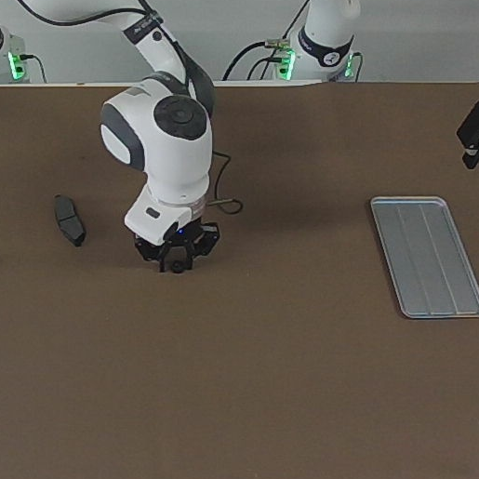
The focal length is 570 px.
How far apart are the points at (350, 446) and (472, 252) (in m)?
0.427
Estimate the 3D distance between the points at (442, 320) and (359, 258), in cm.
16.1
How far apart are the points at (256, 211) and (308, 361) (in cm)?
28.6
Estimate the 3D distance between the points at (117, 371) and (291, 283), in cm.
32.8
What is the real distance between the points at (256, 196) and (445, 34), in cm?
133.2
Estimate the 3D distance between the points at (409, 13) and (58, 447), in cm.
175.0
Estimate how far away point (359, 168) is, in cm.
111.2
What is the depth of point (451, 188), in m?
1.093
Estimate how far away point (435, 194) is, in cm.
108.0
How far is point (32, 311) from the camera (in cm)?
93.2
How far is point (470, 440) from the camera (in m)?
0.827
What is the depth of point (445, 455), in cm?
81.4
